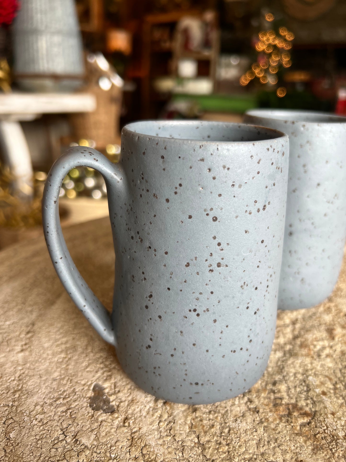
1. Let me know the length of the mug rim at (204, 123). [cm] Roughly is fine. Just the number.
8
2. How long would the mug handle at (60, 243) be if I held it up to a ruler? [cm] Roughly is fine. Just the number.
10
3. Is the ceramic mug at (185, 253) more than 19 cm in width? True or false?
False.
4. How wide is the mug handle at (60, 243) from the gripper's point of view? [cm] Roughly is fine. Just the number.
4
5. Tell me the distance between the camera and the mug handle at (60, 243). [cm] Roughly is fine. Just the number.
28
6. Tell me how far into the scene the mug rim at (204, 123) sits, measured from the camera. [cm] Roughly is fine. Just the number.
30
